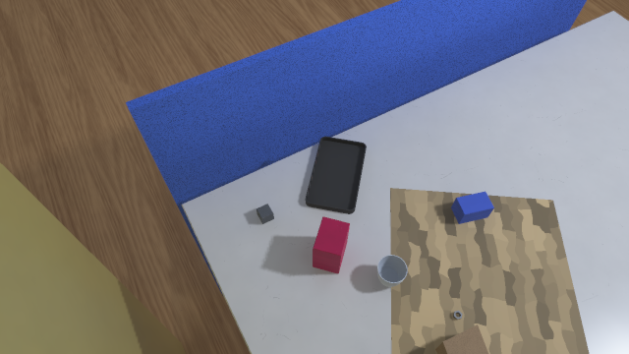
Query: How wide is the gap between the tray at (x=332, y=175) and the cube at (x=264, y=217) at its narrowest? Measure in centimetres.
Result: approx. 6.7 centimetres
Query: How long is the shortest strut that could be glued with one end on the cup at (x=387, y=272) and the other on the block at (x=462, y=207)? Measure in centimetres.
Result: approx. 14.9 centimetres
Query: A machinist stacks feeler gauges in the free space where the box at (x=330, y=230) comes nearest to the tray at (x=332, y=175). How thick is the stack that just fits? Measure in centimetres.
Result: approx. 5.7 centimetres
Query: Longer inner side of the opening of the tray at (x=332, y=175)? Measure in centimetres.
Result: approx. 15.9 centimetres
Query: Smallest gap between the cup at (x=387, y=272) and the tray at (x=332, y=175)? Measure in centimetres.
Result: approx. 11.6 centimetres
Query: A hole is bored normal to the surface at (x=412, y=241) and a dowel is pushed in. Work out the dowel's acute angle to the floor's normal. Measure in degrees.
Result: approx. 0 deg
